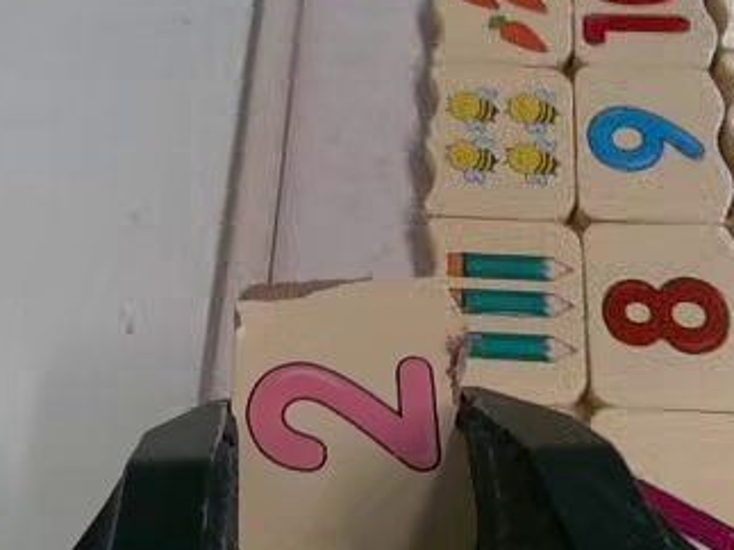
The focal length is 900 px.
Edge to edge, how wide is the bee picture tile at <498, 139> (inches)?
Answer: approximately 1.1 in
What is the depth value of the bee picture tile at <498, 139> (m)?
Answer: approximately 0.174 m
